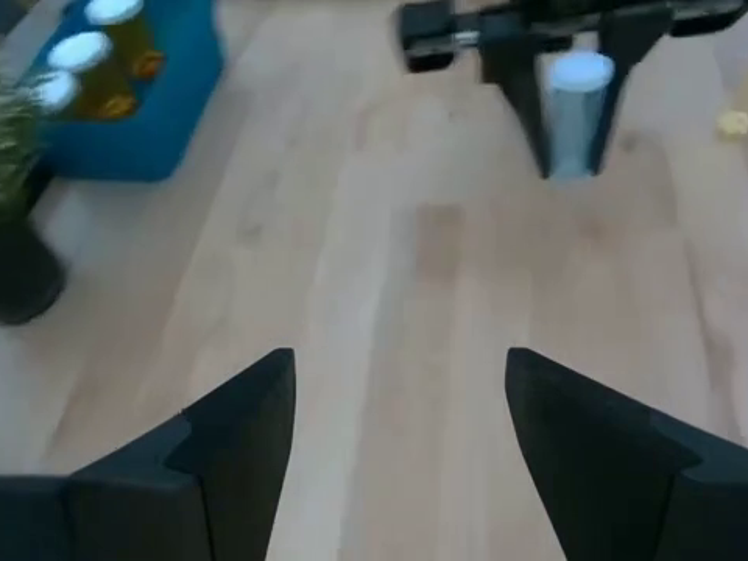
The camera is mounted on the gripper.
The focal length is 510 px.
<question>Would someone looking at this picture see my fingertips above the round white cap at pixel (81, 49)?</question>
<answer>No</answer>
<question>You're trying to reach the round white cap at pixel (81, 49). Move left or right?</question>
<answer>Left</answer>
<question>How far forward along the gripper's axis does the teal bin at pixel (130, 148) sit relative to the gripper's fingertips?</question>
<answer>11.4 in</answer>
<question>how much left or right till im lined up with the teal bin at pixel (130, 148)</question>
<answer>7.1 in left</answer>
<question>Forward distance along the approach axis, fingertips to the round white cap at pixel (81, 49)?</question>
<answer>13.6 in</answer>
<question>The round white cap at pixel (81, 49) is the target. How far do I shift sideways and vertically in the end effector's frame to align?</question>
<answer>9.2 in left and 3.8 in up</answer>
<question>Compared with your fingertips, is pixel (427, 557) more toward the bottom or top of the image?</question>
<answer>Bottom</answer>
